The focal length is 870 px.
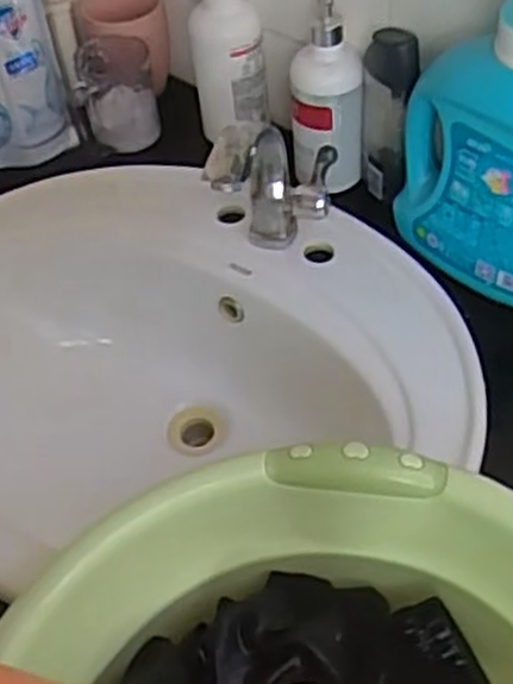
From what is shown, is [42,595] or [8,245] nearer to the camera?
[42,595]

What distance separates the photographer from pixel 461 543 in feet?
1.613

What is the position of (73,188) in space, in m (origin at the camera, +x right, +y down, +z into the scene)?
(-0.183, -0.154, 0.876)

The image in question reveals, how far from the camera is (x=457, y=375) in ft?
2.570

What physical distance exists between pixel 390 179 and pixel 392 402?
22.2 centimetres

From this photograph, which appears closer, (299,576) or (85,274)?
(299,576)

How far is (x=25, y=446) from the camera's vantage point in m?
0.889

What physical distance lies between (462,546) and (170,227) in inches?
17.42

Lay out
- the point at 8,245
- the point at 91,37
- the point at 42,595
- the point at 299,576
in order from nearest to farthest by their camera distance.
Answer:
the point at 42,595
the point at 299,576
the point at 8,245
the point at 91,37

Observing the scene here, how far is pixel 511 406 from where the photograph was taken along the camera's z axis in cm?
86.2

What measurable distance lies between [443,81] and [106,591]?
47.0cm

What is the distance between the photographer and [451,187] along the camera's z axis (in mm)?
722

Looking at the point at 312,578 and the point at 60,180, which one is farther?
the point at 60,180

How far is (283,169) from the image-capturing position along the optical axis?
75.9cm

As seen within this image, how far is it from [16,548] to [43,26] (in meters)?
0.518

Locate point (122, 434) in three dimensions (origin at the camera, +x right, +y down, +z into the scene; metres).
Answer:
(-0.138, 0.096, 0.896)

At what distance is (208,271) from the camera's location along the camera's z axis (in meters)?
0.813

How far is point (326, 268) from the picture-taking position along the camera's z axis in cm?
80.2

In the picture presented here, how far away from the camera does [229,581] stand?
1.738 feet

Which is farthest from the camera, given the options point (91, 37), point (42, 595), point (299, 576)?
point (91, 37)

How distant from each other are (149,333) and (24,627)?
428 millimetres

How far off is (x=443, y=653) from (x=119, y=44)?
2.303 ft

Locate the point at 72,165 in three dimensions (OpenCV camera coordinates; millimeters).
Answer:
(-195, -186, 926)
